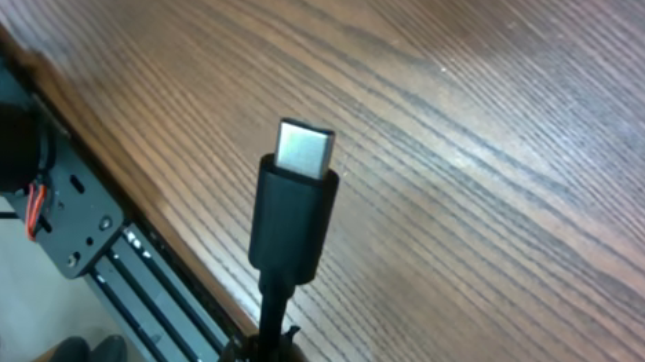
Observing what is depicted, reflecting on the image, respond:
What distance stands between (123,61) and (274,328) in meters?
0.29

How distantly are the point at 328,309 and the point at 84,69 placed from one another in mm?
250

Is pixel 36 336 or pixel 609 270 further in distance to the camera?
pixel 36 336

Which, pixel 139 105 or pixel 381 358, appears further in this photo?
pixel 139 105

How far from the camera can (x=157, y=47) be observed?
12.21 inches

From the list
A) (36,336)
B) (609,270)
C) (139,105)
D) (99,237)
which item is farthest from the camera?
(36,336)

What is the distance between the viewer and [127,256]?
29.1cm

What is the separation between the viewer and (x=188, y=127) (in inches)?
11.97

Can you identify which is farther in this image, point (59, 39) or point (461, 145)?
point (59, 39)

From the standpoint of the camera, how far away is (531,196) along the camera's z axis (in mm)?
260

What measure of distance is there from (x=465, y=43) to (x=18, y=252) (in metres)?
1.45

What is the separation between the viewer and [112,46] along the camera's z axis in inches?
12.51

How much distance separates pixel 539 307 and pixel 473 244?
49 mm

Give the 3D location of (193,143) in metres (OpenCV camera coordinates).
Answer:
(-0.089, -0.026, 0.303)

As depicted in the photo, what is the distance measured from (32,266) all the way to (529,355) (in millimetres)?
1411

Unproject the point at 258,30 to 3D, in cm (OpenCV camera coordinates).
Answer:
(-4.3, -9.8, 29.5)

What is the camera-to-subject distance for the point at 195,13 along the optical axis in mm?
304

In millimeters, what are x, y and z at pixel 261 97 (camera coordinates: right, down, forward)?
(-41, -55, 294)

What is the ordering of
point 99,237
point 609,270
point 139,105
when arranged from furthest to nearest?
point 139,105 → point 99,237 → point 609,270

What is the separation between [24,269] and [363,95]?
1.39m

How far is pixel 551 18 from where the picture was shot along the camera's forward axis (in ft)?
0.85

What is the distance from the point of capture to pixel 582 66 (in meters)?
0.26

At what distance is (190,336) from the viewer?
11.03 inches
